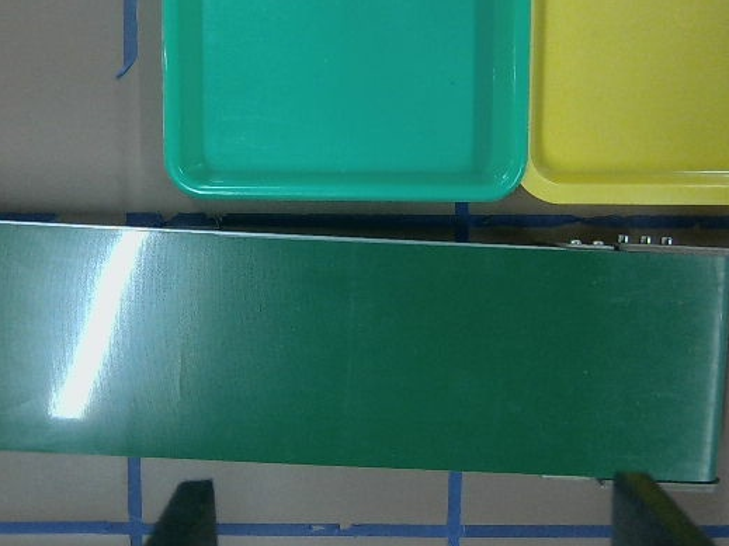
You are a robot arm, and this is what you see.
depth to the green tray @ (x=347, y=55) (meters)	0.470
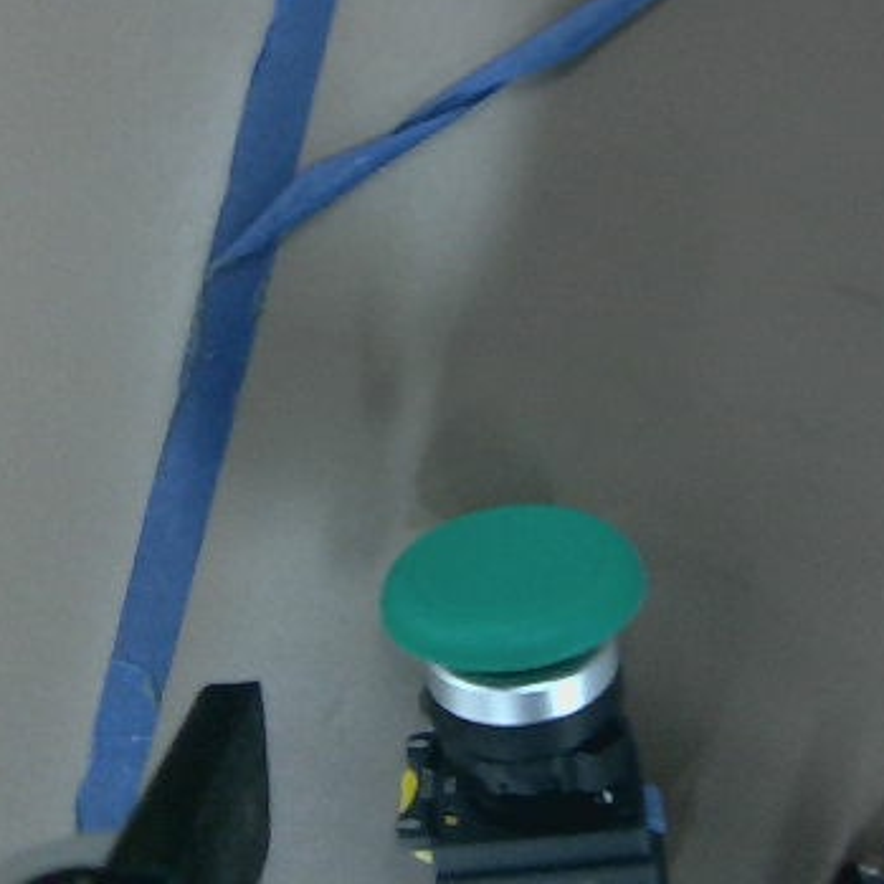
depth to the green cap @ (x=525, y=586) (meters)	0.167
